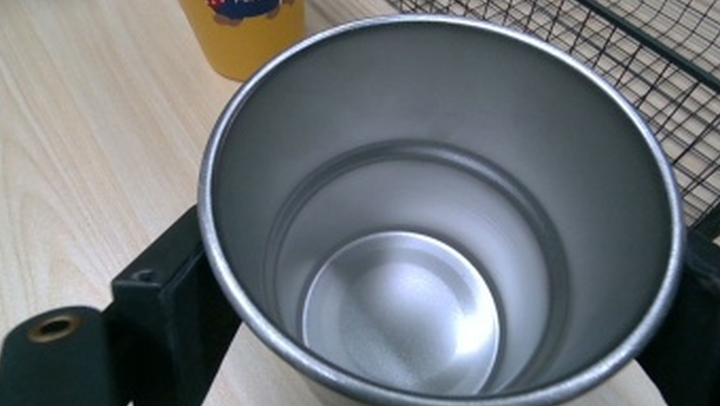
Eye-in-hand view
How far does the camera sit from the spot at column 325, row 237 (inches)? Depth: 5.2 inches.
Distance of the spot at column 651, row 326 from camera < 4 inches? Yes
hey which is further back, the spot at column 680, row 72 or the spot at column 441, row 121 The spot at column 680, row 72 is farther.
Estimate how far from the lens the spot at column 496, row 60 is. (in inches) Looks like 3.6 inches.
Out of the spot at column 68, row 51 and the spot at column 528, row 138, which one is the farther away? The spot at column 68, row 51, by depth.
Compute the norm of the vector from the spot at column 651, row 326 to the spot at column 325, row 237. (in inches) Approximately 3.4 inches.
